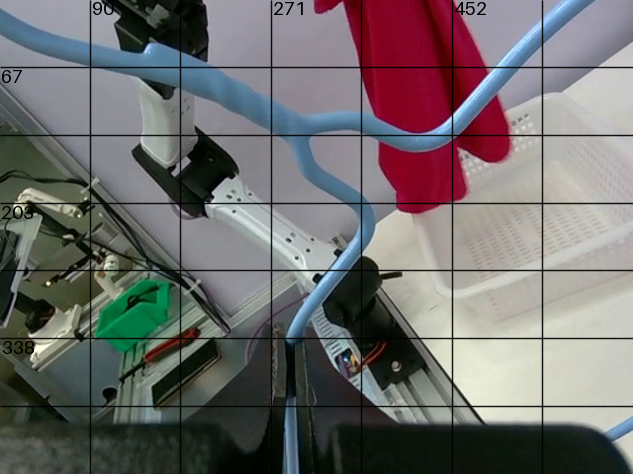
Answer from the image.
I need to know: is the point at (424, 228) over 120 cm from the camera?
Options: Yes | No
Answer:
No
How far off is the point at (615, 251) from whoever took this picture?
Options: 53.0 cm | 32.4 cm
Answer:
53.0 cm
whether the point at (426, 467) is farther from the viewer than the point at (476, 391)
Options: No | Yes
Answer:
No
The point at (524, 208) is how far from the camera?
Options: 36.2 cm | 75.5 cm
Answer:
75.5 cm
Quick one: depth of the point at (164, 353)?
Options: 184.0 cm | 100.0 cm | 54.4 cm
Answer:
100.0 cm
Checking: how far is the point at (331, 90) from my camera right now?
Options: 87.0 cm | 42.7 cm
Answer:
87.0 cm
